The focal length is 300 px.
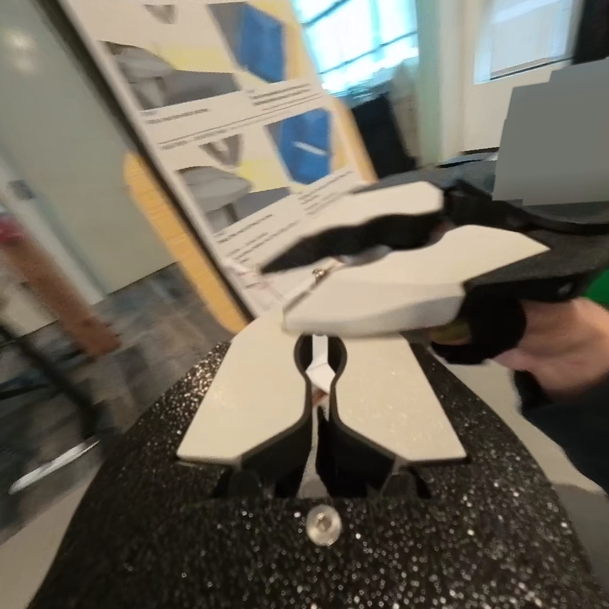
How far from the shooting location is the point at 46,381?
159.7 centimetres

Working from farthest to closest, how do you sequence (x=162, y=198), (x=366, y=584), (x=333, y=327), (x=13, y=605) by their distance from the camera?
1. (x=13, y=605)
2. (x=162, y=198)
3. (x=333, y=327)
4. (x=366, y=584)

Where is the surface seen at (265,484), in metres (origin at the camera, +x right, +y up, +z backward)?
(-0.009, -0.043, -0.070)

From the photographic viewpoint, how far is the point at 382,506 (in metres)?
0.050

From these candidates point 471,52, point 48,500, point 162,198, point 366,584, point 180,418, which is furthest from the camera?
point 471,52

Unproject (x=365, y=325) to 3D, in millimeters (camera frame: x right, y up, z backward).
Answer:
(20, -7, -95)

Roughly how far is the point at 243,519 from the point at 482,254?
0.338 feet

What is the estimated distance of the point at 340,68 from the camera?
4.670 metres

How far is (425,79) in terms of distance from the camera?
361.5 cm

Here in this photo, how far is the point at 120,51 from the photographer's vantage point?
0.292 metres

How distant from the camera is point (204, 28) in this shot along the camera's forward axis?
343 millimetres

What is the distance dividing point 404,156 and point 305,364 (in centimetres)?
147.9

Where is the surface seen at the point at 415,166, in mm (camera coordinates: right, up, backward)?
(1534, 1880, -4114)

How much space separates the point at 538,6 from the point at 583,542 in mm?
4475

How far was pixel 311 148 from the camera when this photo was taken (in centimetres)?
42.6

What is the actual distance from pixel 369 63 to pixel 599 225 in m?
5.440

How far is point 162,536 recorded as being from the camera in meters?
0.048

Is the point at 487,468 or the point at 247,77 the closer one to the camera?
the point at 487,468

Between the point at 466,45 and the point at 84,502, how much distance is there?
4.824m

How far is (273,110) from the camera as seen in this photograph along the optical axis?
39.2 cm

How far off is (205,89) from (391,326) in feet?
1.201

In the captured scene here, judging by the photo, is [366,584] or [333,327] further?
[333,327]

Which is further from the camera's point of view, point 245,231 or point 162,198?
point 245,231
